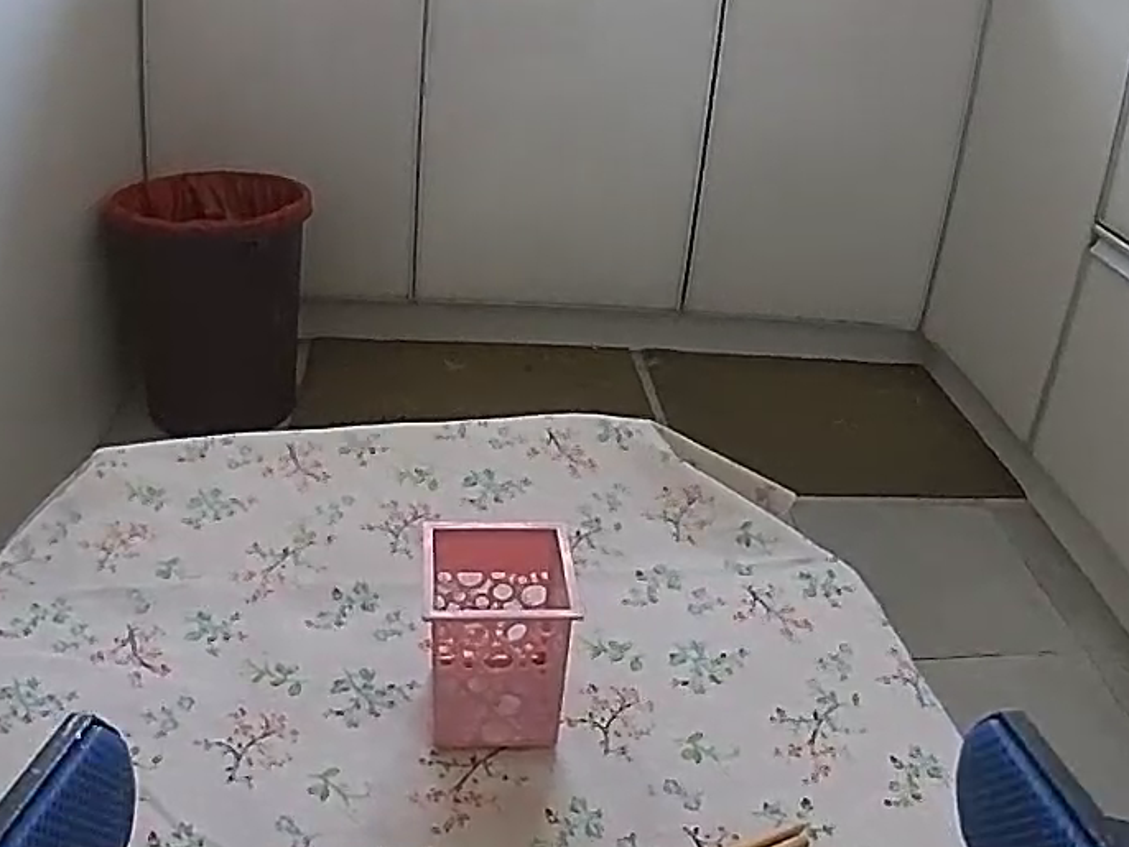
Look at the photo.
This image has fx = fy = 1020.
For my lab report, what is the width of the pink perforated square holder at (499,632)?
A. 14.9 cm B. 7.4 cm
B.
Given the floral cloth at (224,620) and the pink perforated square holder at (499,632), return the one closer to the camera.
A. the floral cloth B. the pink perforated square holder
B.
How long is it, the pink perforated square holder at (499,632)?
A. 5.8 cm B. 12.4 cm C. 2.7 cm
B.
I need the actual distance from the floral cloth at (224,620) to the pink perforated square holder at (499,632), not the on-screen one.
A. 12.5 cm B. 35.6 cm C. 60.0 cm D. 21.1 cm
D.
